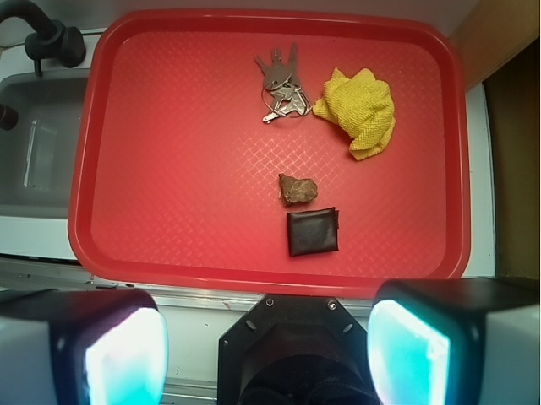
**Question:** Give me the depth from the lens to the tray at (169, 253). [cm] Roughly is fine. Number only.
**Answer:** 29

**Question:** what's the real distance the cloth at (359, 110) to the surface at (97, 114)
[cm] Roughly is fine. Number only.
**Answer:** 28

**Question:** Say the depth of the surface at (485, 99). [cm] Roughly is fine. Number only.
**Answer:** 30

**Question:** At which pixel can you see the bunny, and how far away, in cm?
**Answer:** no bunny visible

